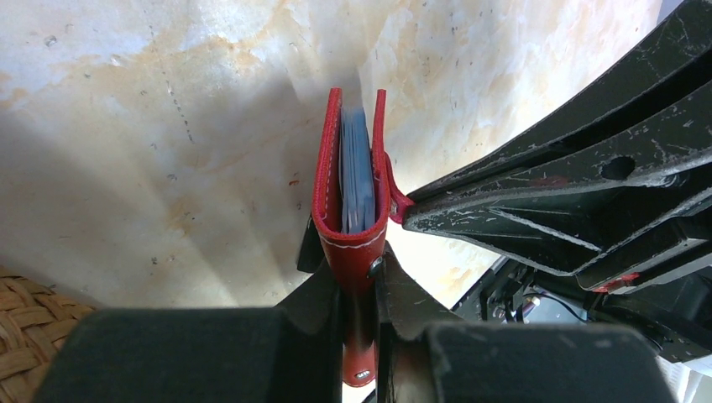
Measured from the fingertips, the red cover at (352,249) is six centimetres away.
